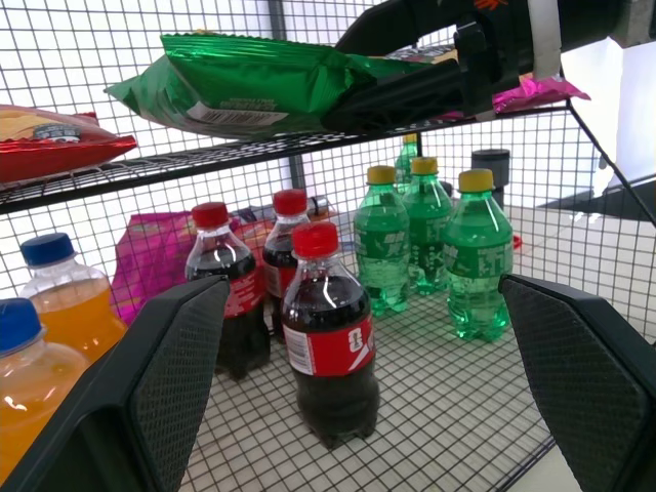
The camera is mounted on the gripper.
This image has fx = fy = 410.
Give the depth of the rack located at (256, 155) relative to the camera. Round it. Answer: ~20 centimeters
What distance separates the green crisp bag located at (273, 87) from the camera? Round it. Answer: ~16 centimeters
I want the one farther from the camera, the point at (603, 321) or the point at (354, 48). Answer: The point at (354, 48)
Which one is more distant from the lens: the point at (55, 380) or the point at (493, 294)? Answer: The point at (493, 294)
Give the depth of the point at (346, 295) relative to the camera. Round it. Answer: ~27 centimeters
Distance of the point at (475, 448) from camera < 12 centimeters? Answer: No
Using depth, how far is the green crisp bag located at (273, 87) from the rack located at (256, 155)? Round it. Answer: ~4 centimeters
